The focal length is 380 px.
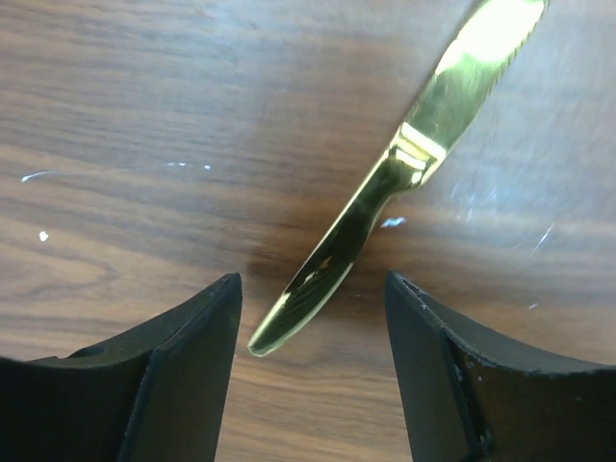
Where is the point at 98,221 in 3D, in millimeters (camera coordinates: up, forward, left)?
(6, 158, 92)

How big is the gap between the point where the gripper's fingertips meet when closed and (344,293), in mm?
17

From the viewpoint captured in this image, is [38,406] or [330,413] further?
[330,413]

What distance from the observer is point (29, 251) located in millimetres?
169

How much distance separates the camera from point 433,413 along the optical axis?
90 millimetres

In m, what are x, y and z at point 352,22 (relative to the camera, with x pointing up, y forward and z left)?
(0.067, 0.118, -0.012)

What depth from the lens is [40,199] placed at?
0.157 metres

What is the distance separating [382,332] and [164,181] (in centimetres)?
11.0

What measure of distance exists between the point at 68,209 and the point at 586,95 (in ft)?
0.644

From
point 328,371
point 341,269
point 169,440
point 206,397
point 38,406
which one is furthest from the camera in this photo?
point 328,371

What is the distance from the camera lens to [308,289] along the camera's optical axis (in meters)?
0.157

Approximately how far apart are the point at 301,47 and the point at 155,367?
104mm

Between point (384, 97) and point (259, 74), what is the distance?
1.69 inches

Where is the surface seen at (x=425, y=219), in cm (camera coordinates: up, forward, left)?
(0.6, 14.2, -4.1)

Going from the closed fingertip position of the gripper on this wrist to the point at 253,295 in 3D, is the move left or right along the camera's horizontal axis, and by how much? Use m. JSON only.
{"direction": "left", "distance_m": 0.026}

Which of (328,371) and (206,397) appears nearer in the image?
(206,397)

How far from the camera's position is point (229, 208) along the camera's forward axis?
14.9 centimetres

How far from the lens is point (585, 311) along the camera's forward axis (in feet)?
0.490

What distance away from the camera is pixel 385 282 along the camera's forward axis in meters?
0.151

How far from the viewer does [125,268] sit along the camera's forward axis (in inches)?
6.56

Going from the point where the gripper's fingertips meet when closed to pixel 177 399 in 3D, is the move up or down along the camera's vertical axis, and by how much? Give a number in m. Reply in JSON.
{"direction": "down", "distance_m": 0.018}

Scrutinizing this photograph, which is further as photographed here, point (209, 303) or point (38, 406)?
point (209, 303)

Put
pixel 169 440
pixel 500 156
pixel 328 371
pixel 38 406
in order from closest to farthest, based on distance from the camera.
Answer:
1. pixel 38 406
2. pixel 169 440
3. pixel 500 156
4. pixel 328 371

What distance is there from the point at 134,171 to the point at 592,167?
0.545 feet

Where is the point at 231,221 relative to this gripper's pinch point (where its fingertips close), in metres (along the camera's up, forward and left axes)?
(0.024, 0.002, 0.032)

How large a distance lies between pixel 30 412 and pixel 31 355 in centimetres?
19.4

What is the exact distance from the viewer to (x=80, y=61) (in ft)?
0.434
